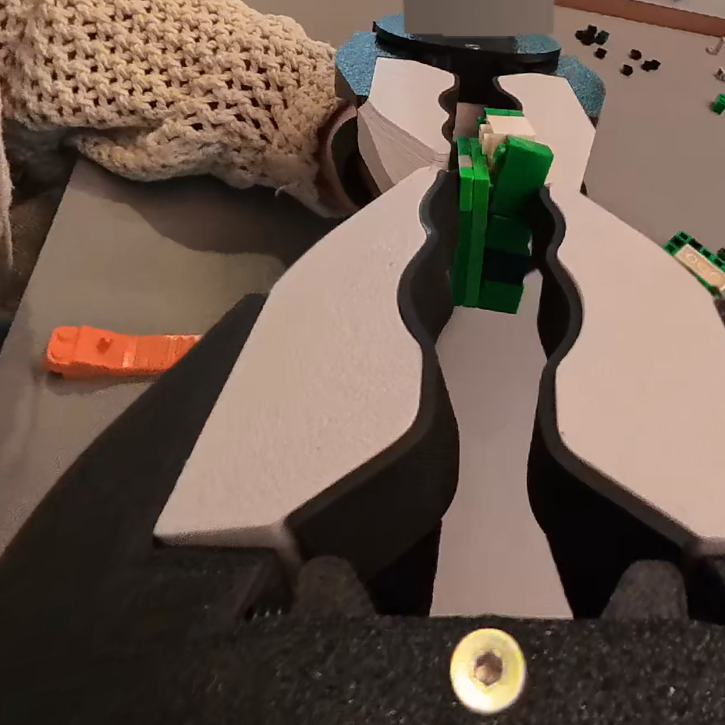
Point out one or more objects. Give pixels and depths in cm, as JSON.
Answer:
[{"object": "orange brick separator", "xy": [119, 351], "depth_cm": 26.4}]

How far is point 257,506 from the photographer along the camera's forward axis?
7.3 centimetres

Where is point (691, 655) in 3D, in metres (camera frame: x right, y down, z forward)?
(0.027, 0.023, 0.052)

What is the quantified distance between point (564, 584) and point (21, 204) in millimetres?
311

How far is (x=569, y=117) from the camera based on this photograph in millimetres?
174

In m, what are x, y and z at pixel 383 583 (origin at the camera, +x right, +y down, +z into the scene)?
(0.011, 0.071, 0.237)

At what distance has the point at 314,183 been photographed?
0.30 meters

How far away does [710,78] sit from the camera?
0.47 meters

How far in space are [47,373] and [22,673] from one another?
0.717 feet

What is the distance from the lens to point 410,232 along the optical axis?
10.5 cm

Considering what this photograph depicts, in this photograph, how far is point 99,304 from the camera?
28.4 centimetres

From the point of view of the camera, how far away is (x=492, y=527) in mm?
251

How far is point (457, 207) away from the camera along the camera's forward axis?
0.13 meters

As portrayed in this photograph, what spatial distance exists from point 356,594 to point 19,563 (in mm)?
33
